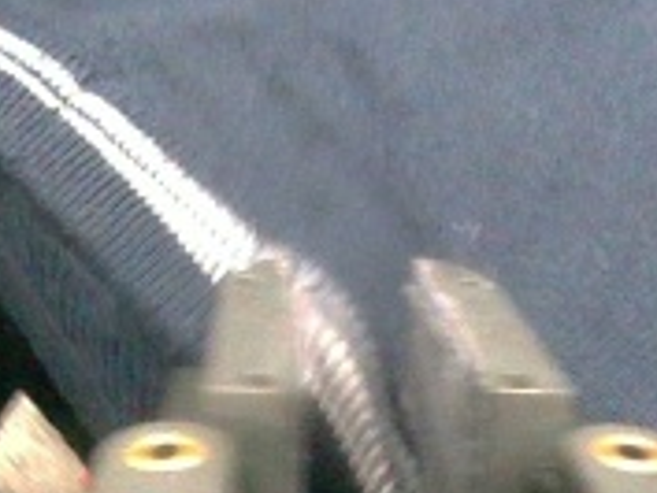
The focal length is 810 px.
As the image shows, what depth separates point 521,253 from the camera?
0.146 m

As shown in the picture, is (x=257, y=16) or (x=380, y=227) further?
(x=257, y=16)

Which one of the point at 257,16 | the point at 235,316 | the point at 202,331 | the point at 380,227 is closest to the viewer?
the point at 235,316

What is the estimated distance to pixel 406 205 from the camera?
15.1cm

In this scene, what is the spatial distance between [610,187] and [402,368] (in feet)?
0.248

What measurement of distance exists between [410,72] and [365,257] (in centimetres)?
5.6

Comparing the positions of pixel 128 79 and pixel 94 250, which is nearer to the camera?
pixel 94 250

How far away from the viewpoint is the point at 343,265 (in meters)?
0.135

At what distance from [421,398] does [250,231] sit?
0.052 meters

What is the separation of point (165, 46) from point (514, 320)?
0.112 metres

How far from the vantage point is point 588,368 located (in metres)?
0.126

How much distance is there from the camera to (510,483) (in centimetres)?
7.8

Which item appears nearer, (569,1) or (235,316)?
(235,316)

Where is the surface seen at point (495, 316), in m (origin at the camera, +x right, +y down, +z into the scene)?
(0.019, 0.008, 0.092)

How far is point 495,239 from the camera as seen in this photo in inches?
5.82

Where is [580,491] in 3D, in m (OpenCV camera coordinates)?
(0.021, 0.020, 0.066)

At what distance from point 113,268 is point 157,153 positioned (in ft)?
0.087

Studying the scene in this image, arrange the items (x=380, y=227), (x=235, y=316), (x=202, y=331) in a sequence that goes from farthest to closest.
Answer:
(x=380, y=227), (x=202, y=331), (x=235, y=316)

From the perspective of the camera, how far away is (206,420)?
0.076 metres

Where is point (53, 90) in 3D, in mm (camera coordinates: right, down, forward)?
(-53, -30, 154)

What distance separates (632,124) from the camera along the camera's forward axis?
175 mm

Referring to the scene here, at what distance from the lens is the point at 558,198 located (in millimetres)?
160

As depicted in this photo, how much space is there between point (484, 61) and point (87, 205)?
0.094 m
